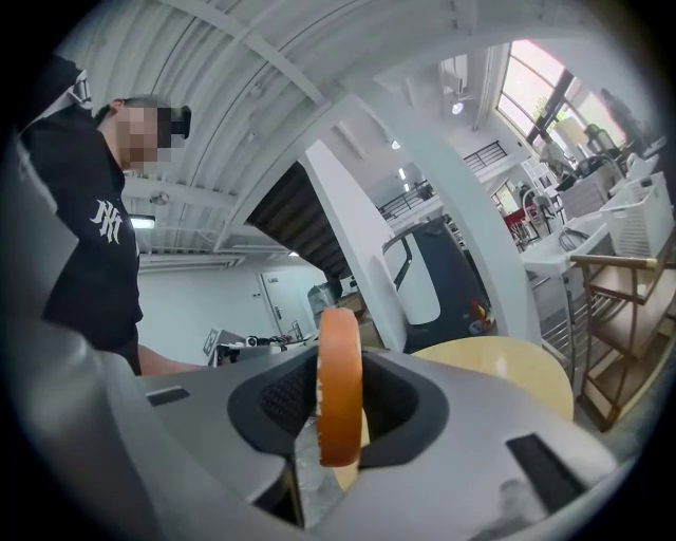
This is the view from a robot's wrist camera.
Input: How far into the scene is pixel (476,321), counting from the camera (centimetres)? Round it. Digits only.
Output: 91
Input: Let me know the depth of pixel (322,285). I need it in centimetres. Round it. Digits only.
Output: 243
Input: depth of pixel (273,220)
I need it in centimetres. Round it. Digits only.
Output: 230
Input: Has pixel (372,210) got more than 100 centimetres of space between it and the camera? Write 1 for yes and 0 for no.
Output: 1
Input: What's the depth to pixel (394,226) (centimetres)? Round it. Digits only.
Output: 585
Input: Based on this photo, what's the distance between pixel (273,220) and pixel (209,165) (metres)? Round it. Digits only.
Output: 1.17
